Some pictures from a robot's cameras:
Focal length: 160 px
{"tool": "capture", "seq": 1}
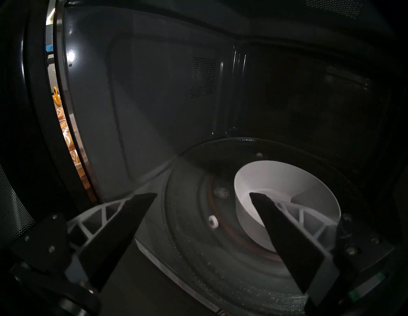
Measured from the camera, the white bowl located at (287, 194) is 20.9 centimeters away.
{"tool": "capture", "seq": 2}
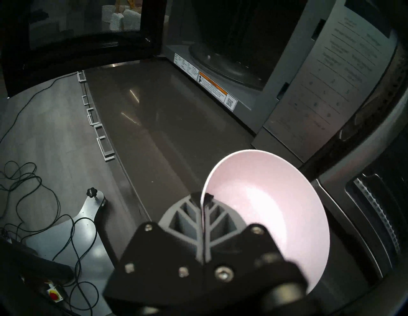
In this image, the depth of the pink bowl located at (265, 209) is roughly 16.8 centimeters.
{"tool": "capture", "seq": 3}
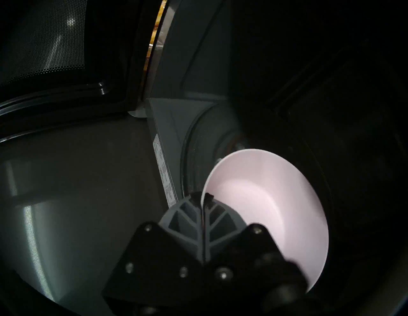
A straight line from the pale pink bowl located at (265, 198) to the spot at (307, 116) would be 28.4 centimeters long.
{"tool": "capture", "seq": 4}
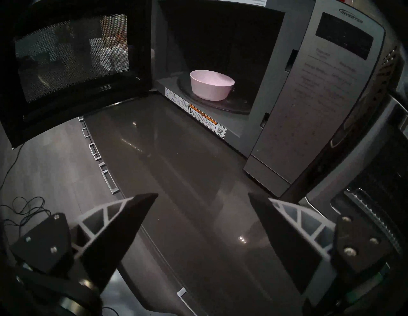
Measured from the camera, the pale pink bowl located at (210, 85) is 35.5 centimeters away.
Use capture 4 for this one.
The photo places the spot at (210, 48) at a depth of 55.2 centimeters.
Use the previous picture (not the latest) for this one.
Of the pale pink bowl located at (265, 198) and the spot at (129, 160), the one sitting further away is the spot at (129, 160).
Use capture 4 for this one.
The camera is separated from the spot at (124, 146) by 32.2 centimeters.
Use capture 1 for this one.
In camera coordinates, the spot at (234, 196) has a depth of 21.6 centimeters.
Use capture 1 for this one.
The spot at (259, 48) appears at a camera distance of 29.5 centimeters.
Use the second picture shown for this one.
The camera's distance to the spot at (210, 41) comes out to 51.5 centimeters.
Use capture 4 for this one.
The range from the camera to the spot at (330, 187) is 19.1 centimeters.
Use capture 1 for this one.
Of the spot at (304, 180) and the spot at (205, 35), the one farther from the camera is the spot at (205, 35).
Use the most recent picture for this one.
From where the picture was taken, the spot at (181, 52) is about 48.6 centimeters away.
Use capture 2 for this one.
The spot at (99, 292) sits 57.9 centimeters from the camera.
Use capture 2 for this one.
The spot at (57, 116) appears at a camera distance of 127.7 centimeters.
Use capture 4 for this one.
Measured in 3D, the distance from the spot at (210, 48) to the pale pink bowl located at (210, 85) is 31.1 centimeters.
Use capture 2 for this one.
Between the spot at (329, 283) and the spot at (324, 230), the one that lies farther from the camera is the spot at (329, 283).
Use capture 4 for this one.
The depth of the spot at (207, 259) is 19.9 centimeters.
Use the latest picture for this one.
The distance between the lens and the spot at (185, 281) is 17.6 centimeters.
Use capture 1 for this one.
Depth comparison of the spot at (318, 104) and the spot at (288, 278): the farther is the spot at (318, 104).
